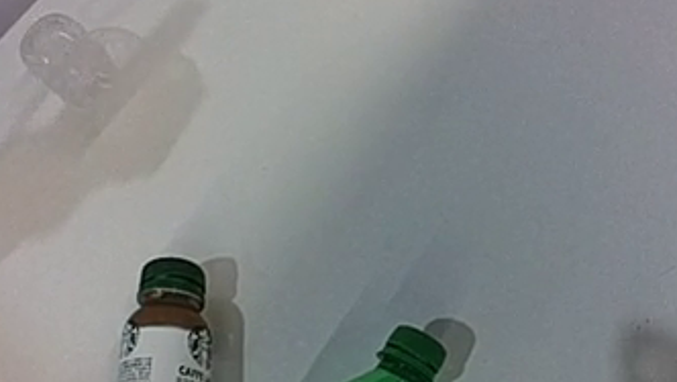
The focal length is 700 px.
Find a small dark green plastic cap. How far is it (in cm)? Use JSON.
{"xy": [168, 276], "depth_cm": 38.2}
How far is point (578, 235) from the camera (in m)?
0.39
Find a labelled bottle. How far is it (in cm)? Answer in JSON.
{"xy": [164, 364], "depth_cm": 34.5}
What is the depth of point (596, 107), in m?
0.44
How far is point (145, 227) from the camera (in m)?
0.46
